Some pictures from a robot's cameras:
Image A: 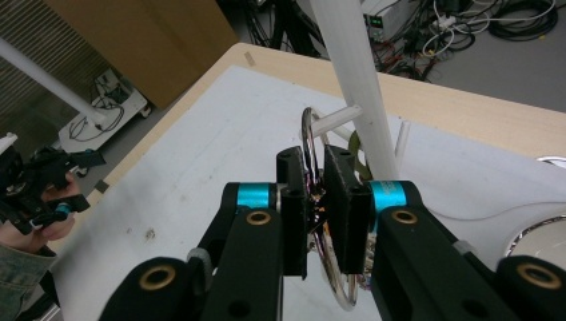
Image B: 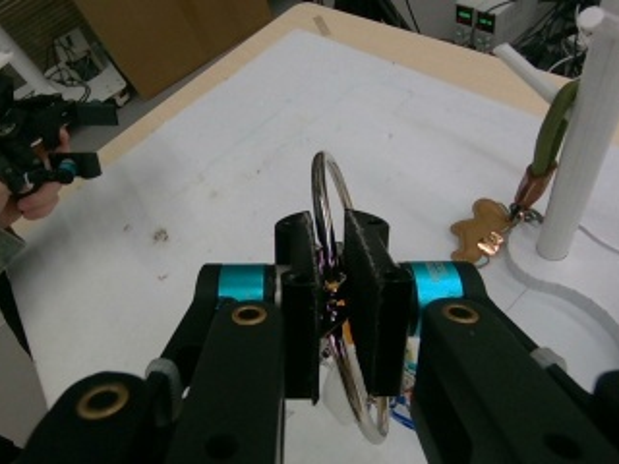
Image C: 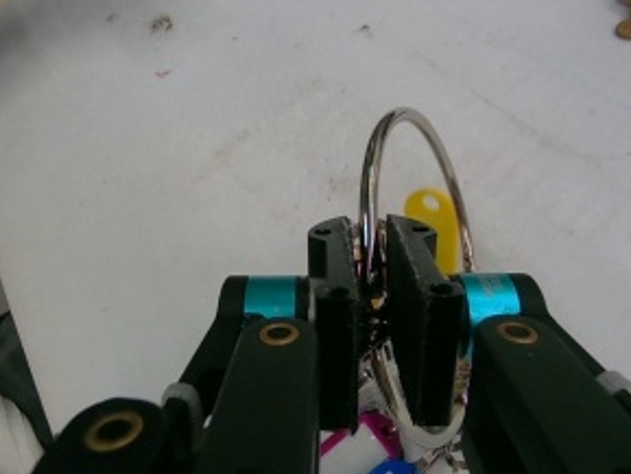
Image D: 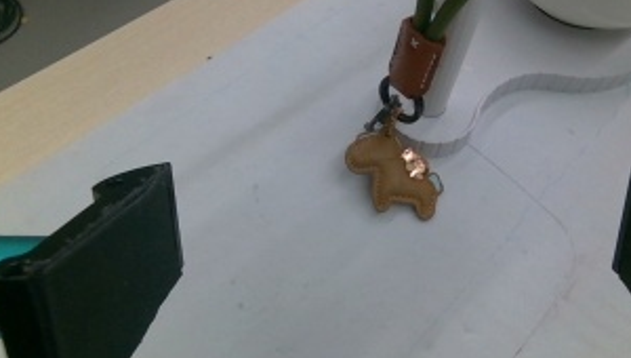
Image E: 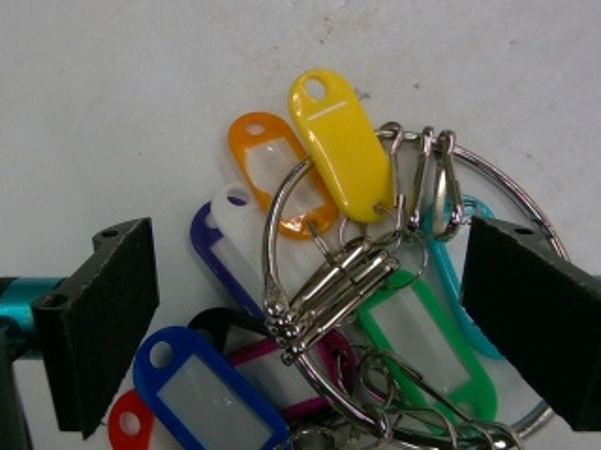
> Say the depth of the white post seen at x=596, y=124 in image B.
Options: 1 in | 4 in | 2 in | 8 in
8 in
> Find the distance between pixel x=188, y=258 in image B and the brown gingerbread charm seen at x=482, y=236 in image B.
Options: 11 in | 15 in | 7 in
11 in
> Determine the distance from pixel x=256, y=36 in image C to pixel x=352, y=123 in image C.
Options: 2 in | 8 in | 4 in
4 in
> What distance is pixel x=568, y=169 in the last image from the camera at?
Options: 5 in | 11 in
5 in
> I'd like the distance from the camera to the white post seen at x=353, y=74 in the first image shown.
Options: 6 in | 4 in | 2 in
6 in
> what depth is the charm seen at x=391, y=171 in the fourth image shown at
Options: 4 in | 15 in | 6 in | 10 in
10 in
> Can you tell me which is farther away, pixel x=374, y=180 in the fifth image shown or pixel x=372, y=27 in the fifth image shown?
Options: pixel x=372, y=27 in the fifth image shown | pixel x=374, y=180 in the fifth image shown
pixel x=372, y=27 in the fifth image shown
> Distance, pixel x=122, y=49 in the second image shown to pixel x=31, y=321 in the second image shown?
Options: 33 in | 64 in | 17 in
64 in
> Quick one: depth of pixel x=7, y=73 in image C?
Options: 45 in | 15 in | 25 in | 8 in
15 in
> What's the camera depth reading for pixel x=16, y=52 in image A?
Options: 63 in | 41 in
63 in
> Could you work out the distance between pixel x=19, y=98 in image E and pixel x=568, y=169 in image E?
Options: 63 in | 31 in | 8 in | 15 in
8 in
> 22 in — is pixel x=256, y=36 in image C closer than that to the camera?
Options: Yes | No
Yes
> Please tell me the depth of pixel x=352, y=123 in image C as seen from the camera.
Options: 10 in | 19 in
10 in
